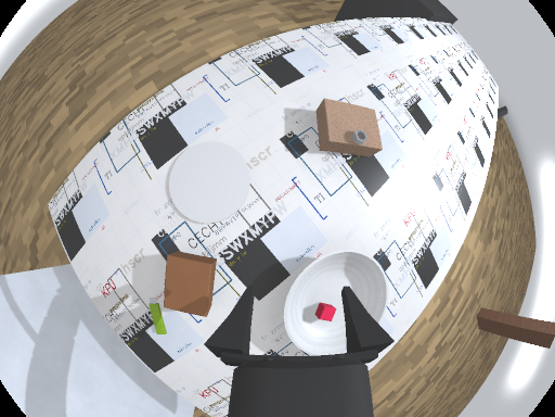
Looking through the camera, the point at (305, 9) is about 106.4 centimetres away.
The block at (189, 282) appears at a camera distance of 17.2 centimetres.
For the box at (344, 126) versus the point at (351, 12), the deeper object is the point at (351, 12).
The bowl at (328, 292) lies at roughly 22.9 centimetres from the camera.
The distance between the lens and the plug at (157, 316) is 18.9 centimetres.
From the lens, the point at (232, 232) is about 22.2 centimetres away.
